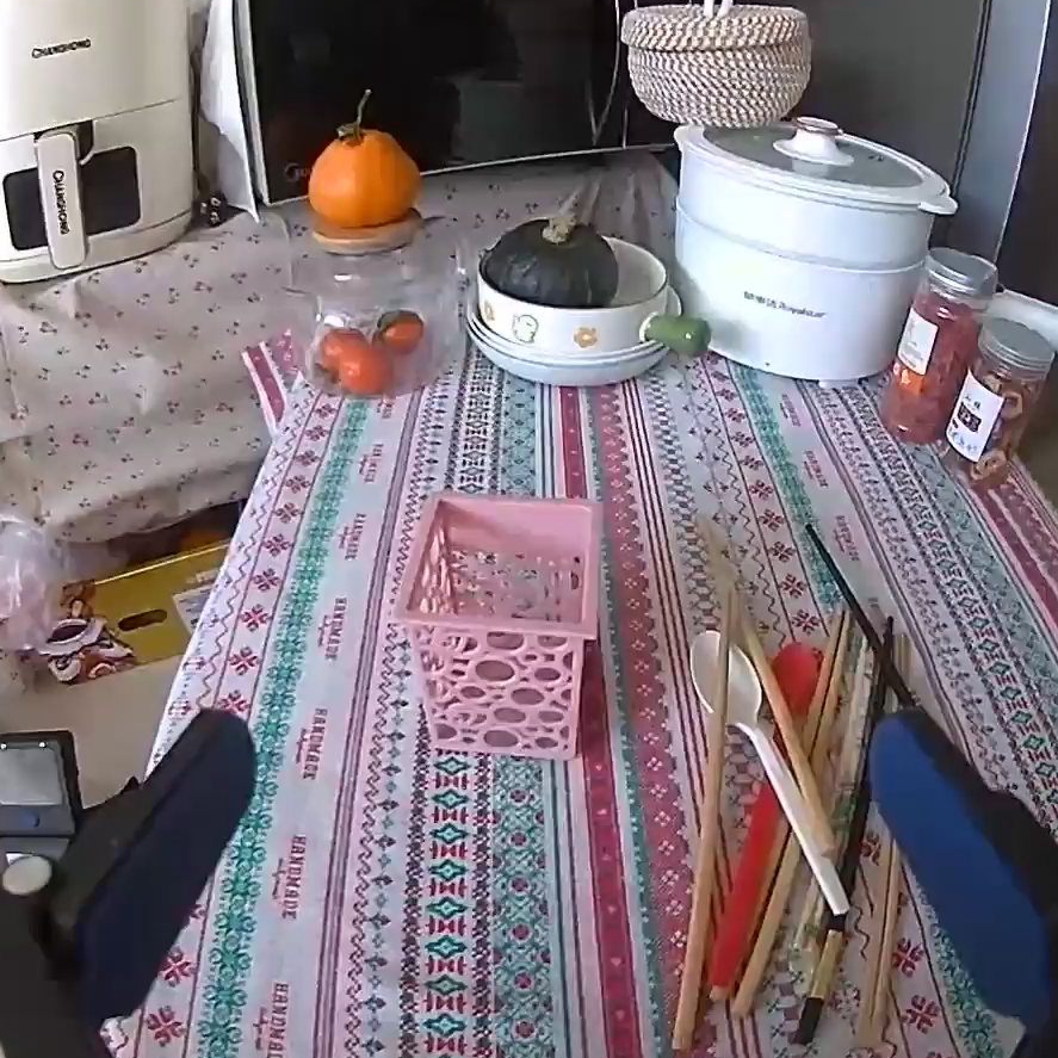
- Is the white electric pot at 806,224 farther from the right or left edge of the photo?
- left
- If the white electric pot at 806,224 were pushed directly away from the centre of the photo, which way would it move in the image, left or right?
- right
